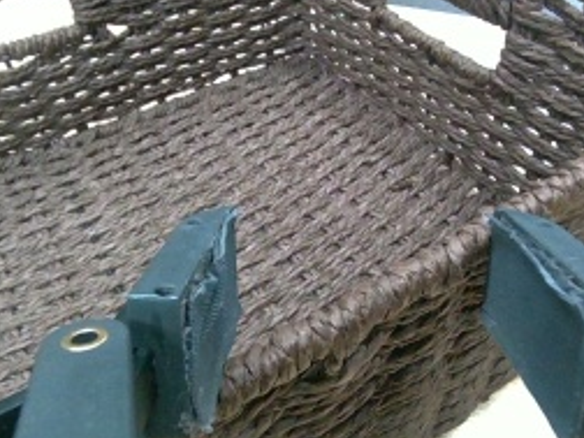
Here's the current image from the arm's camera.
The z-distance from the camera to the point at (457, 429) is 0.195m.
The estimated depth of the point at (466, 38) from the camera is 0.385m.
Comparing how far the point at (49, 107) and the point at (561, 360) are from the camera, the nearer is the point at (561, 360).
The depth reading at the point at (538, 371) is 0.083m.
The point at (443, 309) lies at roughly 0.114m from the camera.
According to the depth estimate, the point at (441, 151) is 0.286m from the camera.
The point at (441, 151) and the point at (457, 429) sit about 0.154m from each other.
